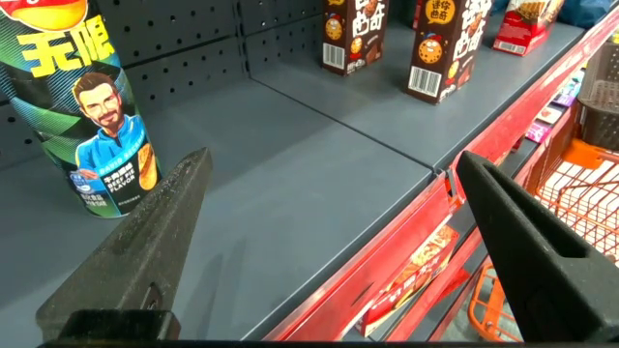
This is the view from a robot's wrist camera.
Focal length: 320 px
Is the point at x=425, y=92 less than 20 cm out from the lens? Answer in JSON.
Answer: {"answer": false}
closer to camera: the point at x=325, y=285 or the point at x=260, y=109? Answer in JSON.
Answer: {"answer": "point at x=325, y=285"}
camera to the point at x=131, y=303 longer than camera to the point at x=508, y=81? Answer in JSON.
Answer: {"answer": false}
Who is nearer to the camera, the point at x=381, y=194 or the point at x=191, y=84? Answer in JSON.
Answer: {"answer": "point at x=381, y=194"}
Could you tell me how far apart the point at x=508, y=81 and the point at x=425, y=92 really are? Measure in centimetres. Answer in JSON.
Answer: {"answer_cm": 12.6}
Estimate the true distance between the point at x=381, y=194 and the point at x=260, y=109. Measure in centimetres. Answer in JSON.
Answer: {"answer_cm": 17.8}
